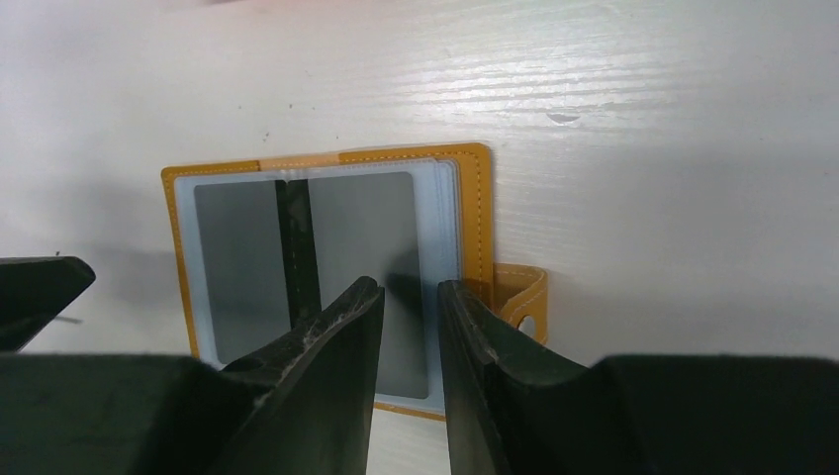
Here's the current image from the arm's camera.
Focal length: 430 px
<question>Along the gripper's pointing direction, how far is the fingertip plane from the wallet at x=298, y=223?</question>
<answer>3.5 centimetres</answer>
